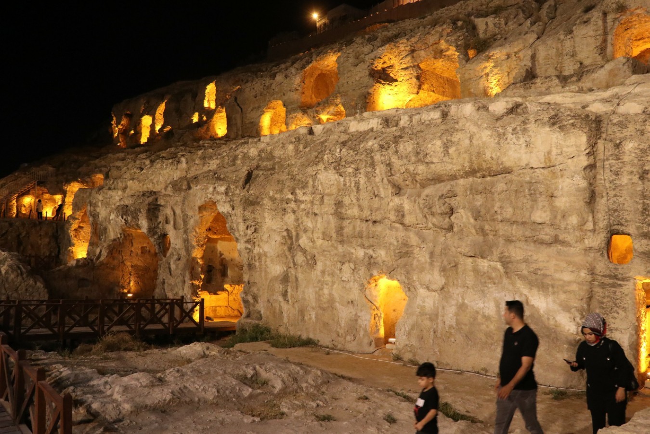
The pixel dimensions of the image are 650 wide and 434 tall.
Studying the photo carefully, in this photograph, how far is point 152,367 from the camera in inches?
351

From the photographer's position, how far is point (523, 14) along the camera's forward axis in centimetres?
1778

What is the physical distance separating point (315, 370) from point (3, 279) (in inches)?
577

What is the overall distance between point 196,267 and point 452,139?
10.7 m

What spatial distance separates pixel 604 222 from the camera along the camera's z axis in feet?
27.1

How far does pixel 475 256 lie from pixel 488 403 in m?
2.83

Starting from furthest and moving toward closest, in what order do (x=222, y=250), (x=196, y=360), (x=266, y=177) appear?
(x=222, y=250)
(x=266, y=177)
(x=196, y=360)

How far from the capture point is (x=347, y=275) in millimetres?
11891

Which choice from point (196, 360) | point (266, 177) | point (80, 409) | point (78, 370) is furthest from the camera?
point (266, 177)

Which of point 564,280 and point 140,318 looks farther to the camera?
point 140,318

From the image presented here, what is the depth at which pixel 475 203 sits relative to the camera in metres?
9.67

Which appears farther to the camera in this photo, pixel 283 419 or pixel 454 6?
pixel 454 6

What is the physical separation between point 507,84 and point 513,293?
29.8 feet

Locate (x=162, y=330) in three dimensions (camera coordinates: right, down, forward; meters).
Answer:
(-4.55, 3.16, 14.75)

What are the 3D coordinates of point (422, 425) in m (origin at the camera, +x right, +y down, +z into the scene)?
(0.79, 1.69, 4.29)

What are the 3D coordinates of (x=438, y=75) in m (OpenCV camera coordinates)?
(4.71, -5.84, 21.84)

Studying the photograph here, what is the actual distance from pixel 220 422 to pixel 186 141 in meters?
24.0

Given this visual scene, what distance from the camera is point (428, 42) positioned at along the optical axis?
20.0m

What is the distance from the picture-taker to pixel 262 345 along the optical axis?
12516mm

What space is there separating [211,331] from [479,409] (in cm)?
1011

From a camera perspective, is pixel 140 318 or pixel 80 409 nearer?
pixel 80 409

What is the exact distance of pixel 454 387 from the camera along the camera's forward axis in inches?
334

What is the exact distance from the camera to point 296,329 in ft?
42.7
